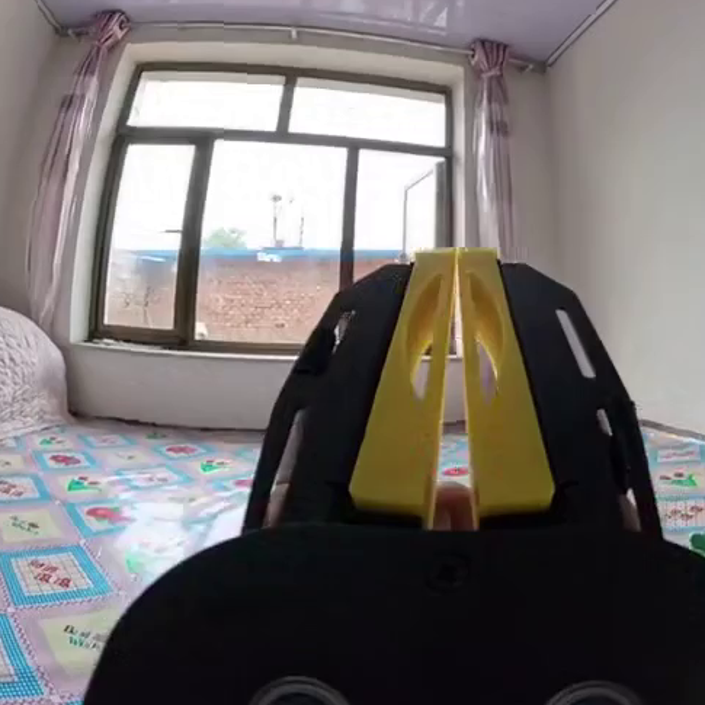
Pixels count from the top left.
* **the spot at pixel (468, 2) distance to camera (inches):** 66.6
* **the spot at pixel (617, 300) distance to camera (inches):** 72.1
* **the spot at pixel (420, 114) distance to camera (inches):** 95.6
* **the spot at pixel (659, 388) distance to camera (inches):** 62.4
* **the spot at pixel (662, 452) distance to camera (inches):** 50.8
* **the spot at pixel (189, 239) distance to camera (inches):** 94.6
